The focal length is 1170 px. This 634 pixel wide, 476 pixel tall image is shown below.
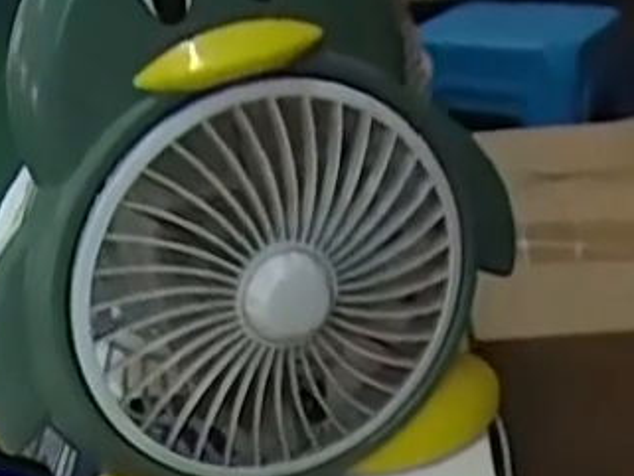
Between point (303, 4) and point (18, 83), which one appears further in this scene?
point (303, 4)

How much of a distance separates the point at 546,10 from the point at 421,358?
1.616 m

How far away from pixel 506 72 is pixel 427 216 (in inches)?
51.26

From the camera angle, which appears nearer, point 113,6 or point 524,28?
point 113,6

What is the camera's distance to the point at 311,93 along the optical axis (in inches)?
19.75

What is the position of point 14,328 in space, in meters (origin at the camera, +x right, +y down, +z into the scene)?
(-0.130, 0.039, 0.502)

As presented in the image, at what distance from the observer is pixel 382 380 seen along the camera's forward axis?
55.9cm

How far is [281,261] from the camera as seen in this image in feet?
1.657

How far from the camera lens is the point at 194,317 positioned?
1.649 feet

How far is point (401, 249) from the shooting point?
0.542m

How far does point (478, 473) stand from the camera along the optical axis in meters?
0.570

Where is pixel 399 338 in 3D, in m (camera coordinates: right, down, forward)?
(0.039, 0.048, 0.556)

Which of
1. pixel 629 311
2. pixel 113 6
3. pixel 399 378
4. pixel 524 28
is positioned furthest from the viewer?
pixel 524 28

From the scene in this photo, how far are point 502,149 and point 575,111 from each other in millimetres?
963

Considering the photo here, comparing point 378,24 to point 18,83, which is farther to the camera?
point 378,24

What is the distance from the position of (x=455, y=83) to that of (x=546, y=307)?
0.637m

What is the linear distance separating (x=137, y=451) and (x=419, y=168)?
0.595 ft

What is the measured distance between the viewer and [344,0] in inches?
23.13

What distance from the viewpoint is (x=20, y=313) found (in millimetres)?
499

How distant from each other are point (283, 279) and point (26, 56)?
0.143 meters

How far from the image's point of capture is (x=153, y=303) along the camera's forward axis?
49.5 centimetres

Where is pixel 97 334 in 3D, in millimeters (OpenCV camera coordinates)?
(-93, 41, 494)

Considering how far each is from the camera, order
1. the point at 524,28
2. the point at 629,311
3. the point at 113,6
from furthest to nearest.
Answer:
1. the point at 524,28
2. the point at 629,311
3. the point at 113,6
